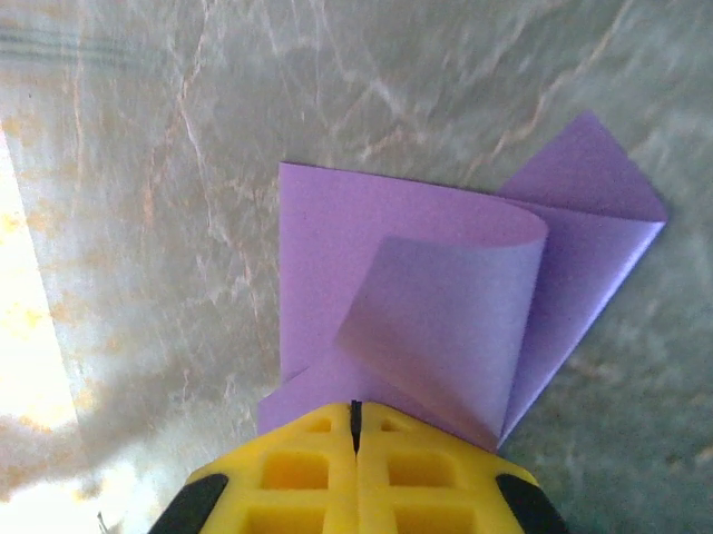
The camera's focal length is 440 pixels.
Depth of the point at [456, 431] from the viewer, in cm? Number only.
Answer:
7.5
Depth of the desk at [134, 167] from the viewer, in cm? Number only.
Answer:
18.5
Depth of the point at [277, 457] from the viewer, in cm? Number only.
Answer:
7.1
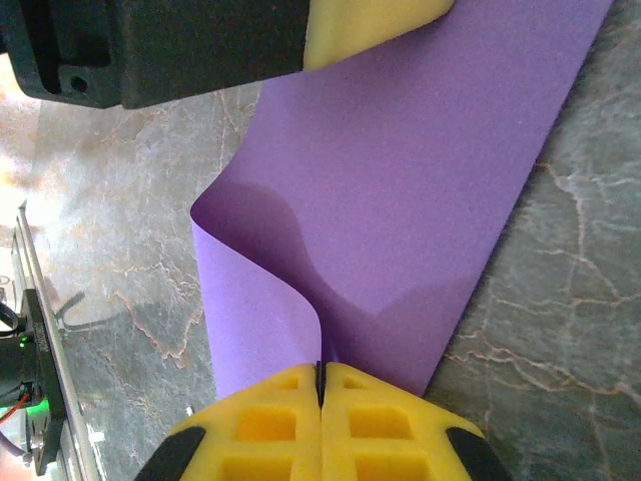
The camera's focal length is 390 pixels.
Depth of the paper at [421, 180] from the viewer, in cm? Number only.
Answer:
8.4
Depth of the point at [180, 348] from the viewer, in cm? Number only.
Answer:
16.6
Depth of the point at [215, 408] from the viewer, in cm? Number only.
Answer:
7.0
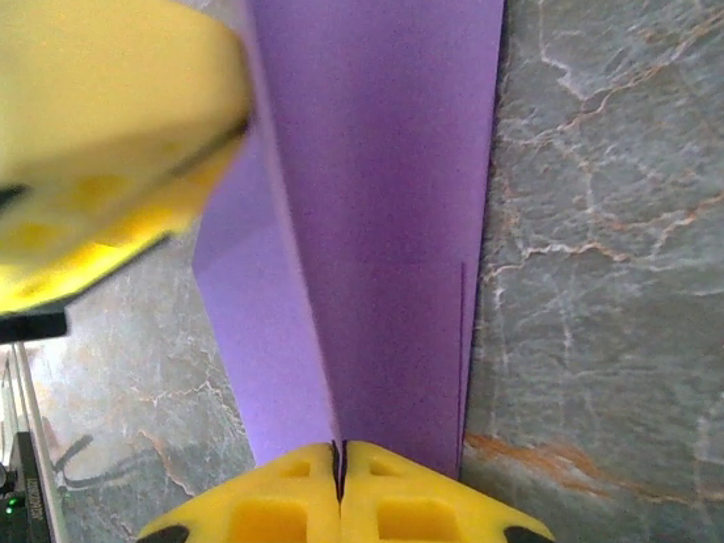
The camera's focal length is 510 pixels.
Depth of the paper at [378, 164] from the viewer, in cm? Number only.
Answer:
11.0
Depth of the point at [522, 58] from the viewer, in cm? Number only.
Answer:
9.0
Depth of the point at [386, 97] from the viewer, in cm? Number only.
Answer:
10.9
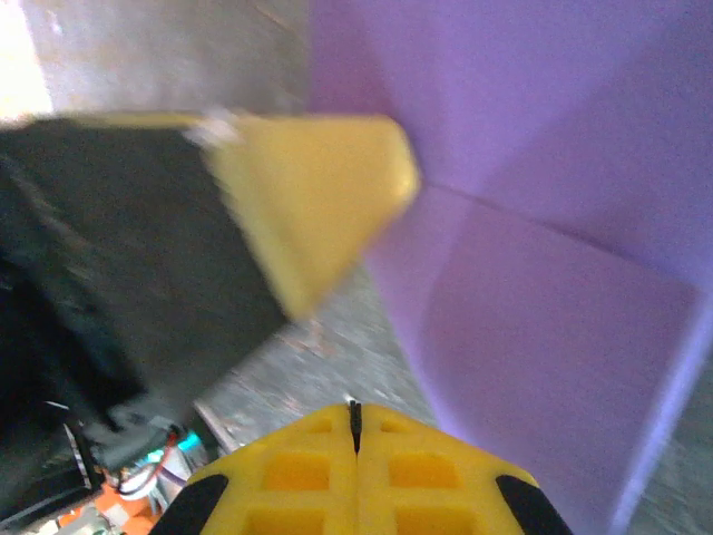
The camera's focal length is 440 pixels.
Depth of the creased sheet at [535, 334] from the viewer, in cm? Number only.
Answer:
8.1
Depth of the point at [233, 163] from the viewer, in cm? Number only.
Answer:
6.6
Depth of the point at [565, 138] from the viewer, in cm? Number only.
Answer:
6.7
